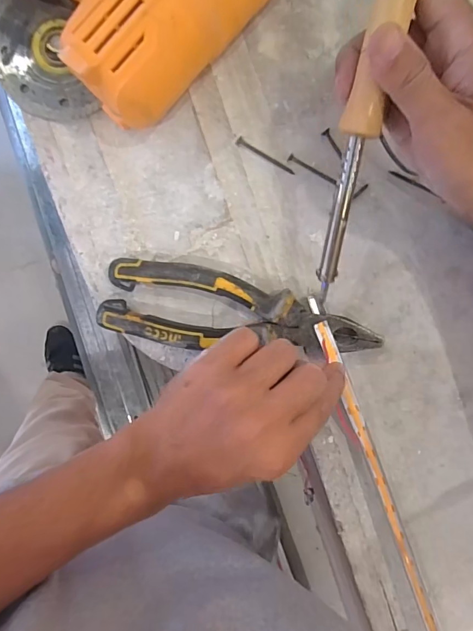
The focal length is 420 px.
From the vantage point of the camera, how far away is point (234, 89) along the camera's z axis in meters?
0.30

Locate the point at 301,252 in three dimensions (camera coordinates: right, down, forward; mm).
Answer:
(50, -48, 316)

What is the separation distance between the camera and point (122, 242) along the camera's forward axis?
1.027 feet

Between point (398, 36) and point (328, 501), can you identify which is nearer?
point (398, 36)

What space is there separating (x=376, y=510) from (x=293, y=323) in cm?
17.2

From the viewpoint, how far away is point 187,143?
1.005 ft

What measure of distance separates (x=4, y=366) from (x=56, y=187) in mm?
1120

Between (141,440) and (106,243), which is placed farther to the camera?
(106,243)

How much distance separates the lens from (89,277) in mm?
314

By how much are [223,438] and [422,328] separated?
19.1 centimetres

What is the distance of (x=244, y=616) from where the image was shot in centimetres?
23.5

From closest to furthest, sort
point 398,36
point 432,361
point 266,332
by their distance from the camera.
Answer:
point 398,36 < point 266,332 < point 432,361

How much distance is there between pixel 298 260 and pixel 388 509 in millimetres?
204

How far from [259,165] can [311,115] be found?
0.169 feet

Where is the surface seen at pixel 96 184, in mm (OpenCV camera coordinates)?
(-104, -97, 310)

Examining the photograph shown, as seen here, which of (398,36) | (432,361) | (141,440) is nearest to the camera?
(398,36)

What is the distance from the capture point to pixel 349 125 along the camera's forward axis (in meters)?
0.23

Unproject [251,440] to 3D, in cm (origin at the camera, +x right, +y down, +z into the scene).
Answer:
(0.8, 6.6, 21.9)

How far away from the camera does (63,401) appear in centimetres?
76.0

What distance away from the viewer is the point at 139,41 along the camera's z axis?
0.24 m

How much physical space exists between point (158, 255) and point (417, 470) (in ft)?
0.88

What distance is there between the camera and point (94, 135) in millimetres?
307

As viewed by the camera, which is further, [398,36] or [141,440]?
[141,440]
